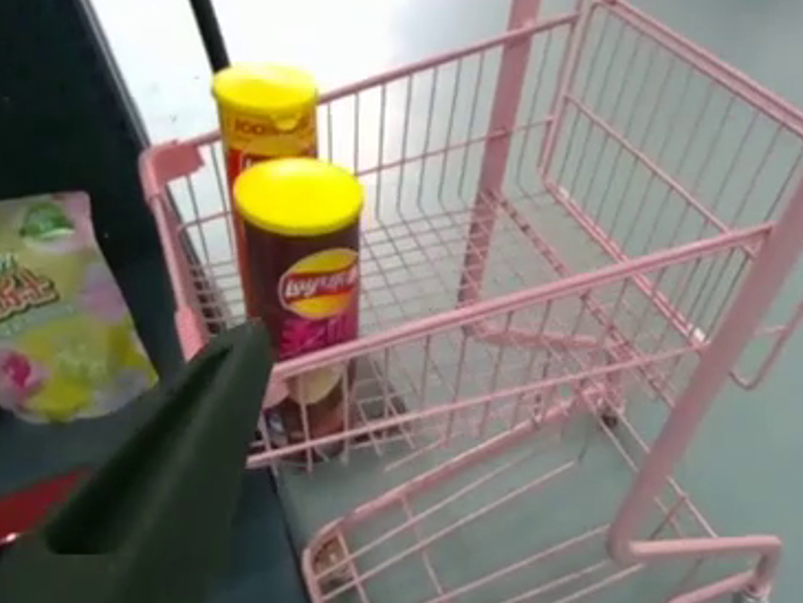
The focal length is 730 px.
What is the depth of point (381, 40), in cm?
220.4
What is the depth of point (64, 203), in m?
0.59
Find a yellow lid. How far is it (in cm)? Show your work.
Location: (298, 194)
Opposite edges: (234, 198), (361, 198)
Span in the image = 361 − 234 = 127 px
Actual span ≈ 6.6 cm
Depth = focal length × actual span / span in the image = 730 × 6.6 / 127 = 37.9 cm
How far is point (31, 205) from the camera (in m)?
0.59
